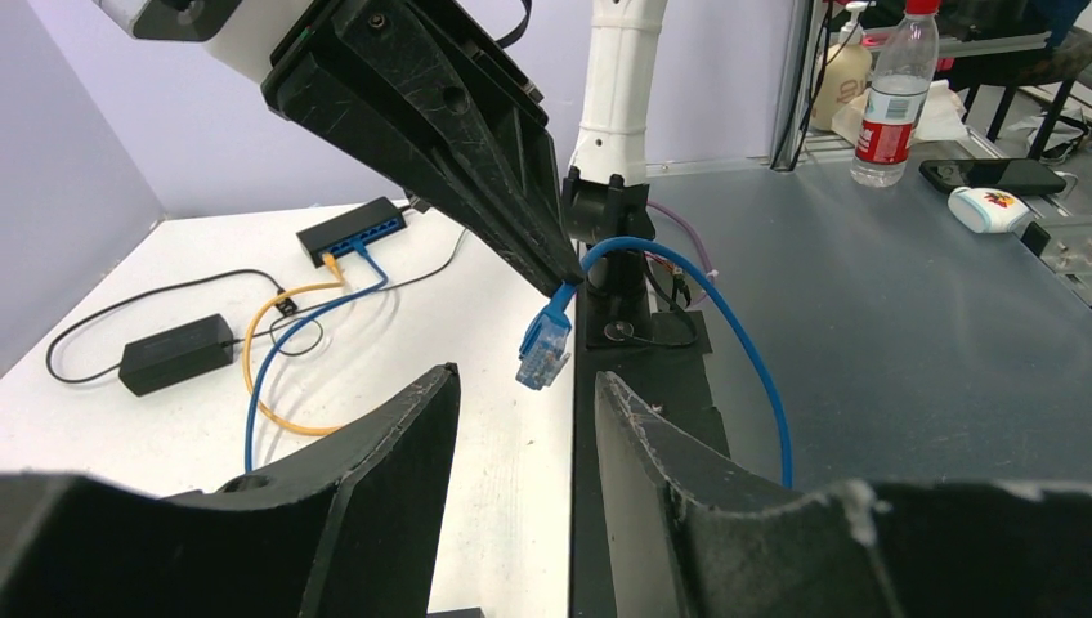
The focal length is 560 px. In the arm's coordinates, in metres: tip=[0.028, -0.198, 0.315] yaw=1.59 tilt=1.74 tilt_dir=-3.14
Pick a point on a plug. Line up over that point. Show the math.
Plug: pixel (551, 334)
Going straight down, the gripper lands at: (523, 379)
Offset right in the picture ≈ 0.009 m
Offset up in the picture ≈ 0.001 m
Picture right, in the arm's axes = (cos(yaw), sin(yaw)) = (cos(1.59), sin(1.59)) = (-0.019, 1.000)
Picture up, in the arm's axes = (-sin(yaw), cos(yaw)) = (-1.000, -0.019)
Move = offset right * picture right + offset up * picture up = 0.009 * (-0.019, 1.000) + 0.001 * (-1.000, -0.019) = (-0.001, 0.009) m
New position = tip + move = (0.028, -0.198) + (-0.001, 0.009) = (0.027, -0.189) m
Length of the move = sqrt((-0.001)^2 + 0.009^2) = 0.009 m
Lined up already (within 0.02 m)? 0.009 < 0.02, so yes
